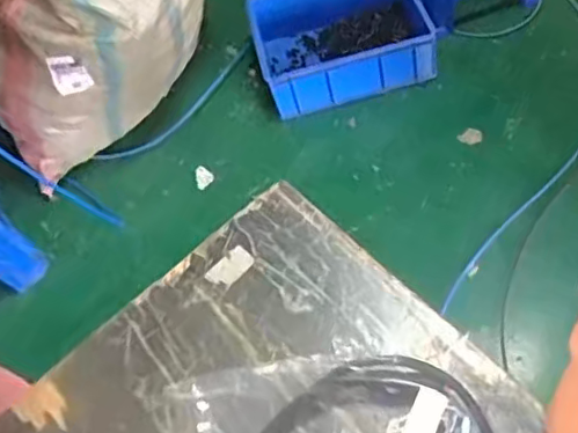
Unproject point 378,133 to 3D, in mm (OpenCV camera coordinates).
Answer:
(241, -223, 1725)

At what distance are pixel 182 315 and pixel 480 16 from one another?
60.28 inches

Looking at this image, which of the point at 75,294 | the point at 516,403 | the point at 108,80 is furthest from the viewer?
the point at 75,294

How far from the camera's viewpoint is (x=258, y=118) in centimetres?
180.1

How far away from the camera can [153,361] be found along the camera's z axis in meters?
0.678

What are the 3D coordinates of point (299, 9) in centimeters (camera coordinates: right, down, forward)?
(3.0, -61.3, 188.5)

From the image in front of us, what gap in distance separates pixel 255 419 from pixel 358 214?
1.056m

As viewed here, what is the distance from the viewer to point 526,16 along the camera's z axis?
6.253 ft

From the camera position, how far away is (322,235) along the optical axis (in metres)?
0.705

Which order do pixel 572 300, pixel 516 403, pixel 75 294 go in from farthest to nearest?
pixel 75 294, pixel 572 300, pixel 516 403

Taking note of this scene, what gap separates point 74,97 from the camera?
1.561m

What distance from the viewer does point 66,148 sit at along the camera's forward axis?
1.709 m

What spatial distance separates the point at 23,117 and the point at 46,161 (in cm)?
13.7

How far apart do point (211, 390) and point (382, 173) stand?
3.636ft

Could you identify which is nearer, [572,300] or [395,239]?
[572,300]

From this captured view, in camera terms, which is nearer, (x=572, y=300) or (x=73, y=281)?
(x=572, y=300)

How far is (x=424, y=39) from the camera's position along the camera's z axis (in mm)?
1700

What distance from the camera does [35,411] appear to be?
0.679 m

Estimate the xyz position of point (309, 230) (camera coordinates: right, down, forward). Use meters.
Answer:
(0.025, 0.014, 0.712)

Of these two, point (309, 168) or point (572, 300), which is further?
point (309, 168)

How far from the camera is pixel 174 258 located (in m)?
1.671

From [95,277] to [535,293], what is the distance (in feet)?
3.424

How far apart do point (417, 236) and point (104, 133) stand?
0.807 meters
